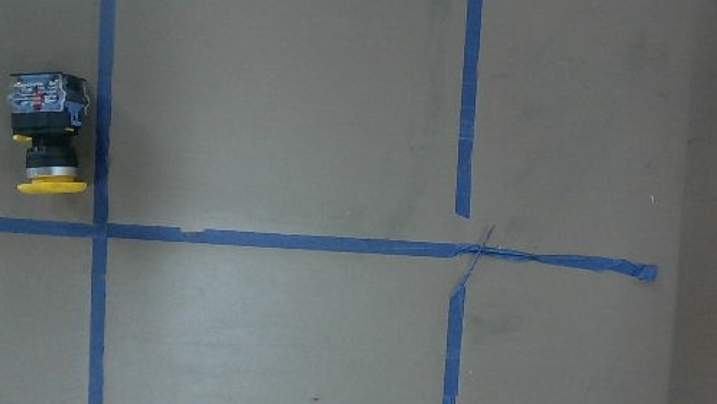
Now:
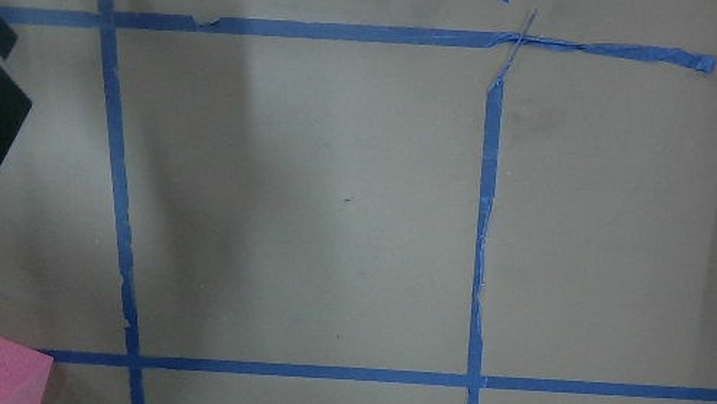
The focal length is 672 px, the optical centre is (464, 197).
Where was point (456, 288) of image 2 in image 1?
out of view
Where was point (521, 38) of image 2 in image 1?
[480, 249]
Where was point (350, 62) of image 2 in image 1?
[324, 270]
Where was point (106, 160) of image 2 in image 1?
[85, 359]
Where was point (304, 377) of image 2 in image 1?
out of view
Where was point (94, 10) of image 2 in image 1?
[90, 222]
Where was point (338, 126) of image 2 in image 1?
[310, 328]
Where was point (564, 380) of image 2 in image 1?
out of view
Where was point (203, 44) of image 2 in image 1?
[187, 252]
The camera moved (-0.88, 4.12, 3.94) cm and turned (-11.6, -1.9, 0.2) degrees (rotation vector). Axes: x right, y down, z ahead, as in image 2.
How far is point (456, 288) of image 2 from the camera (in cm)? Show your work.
Match in image 1: out of view, so can't triangulate
Estimated depth ≈ 45.8 cm
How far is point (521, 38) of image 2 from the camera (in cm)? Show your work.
Match in image 1: (480, 249)
Lens distortion: small
Corrected for the turn = (480, 249) rotated by (11.6, 1.9, -0.2) degrees = (502, 112)
Parallax in y = 112 - 38 = 74 px
Pixels from centre = 112 - 197 = -85 px
Depth = (focal length * move down - pixels from centre * move ahead) / parallax = (672 * 4.12 - (-85) * 3.94) / 74 = (2768.64 - (-334.9)) / 74 = 3103.54 / 74 = 41.9 cm
